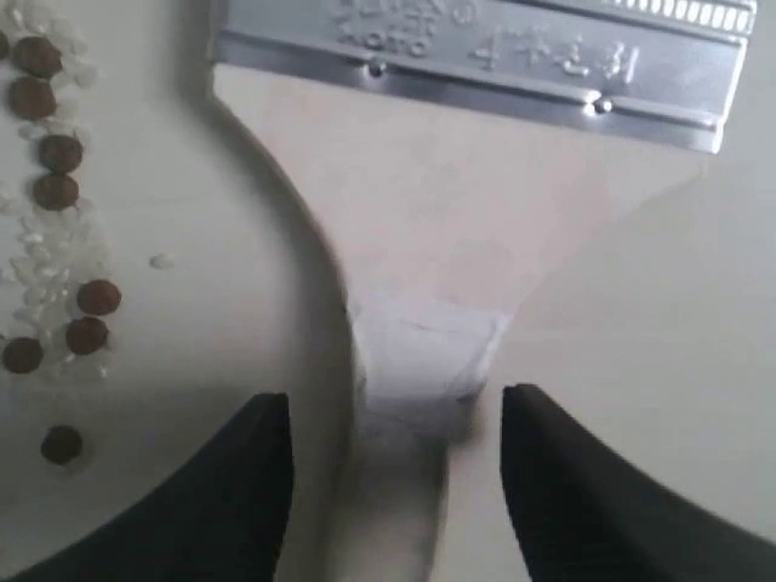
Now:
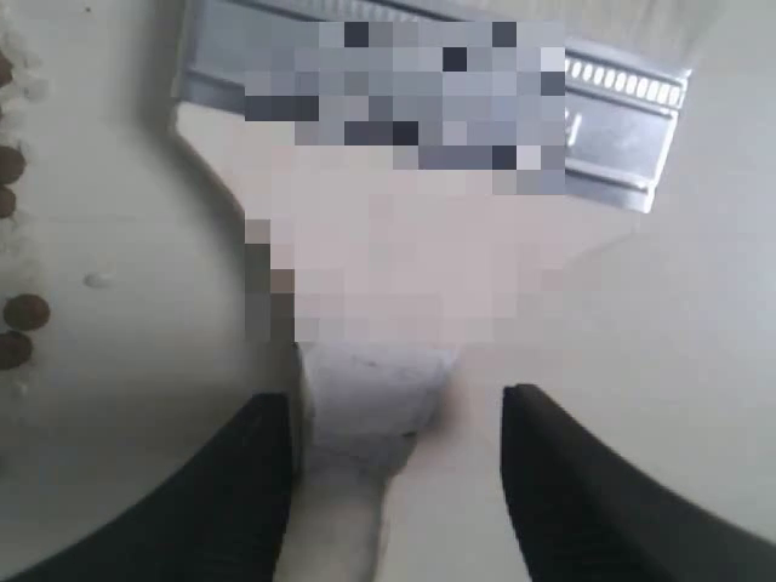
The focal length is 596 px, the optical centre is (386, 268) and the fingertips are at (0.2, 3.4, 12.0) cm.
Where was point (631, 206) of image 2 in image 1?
[698, 146]
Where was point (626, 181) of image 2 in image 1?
[691, 119]
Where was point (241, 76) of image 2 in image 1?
[272, 30]
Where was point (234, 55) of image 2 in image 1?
[263, 8]
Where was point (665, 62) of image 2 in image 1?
out of view
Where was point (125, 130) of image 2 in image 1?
[167, 103]
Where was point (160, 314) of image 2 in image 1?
[222, 291]
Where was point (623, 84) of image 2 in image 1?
[684, 11]
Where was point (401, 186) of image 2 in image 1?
[446, 137]
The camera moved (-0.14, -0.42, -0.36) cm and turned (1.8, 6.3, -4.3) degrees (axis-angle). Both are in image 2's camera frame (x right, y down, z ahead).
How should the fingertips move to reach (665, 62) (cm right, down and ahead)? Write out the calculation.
In image 1: out of view, so can't triangulate
Estimated depth ≈ 11.4 cm
Right of the camera = (x - centre x) * depth / focal length = (665 - 386) * 11.4 / 596 = 5.3 cm
Down from the camera = (y - centre y) * depth / focal length = (62 - 268) * 11.4 / 596 = -3.9 cm
Offset = (right, down, depth) - fingertips = (5.3, -3.9, 11.4) - (0.2, 3.4, 12.0) = (5.1, -7.3, -0.6) cm
Between the fingers? no
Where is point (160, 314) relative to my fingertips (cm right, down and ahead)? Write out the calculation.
In image 1: (222, 291)
Lens distortion: small
With the camera's turn undone = (222, 291) rotated by (-1.8, -6.3, 4.3) degrees = (147, 296)
Shift in y = 296 - 314 = -18 px
Pixels from centre = 296 - 268 = 28 px
Depth = (focal length * move down - pixels from centre * move ahead) / shift = (596 * (-0.42) - 28 * (-0.36)) / (-18) = (-250.32 - (-10.08)) / (-18) = -240.24 / (-18) = 13.3 cm
Right of the camera = (x - centre x) * depth / focal length = (160 - 386) * 13.3 / 596 = -5.0 cm
Down from the camera = (y - centre y) * depth / focal length = (314 - 268) * 13.3 / 596 = 1.0 cm
Offset = (right, down, depth) - fingertips = (-5.0, 1.0, 13.3) - (0.2, 3.4, 12.0) = (-5.2, -2.4, 1.3) cm
Between the fingers? no
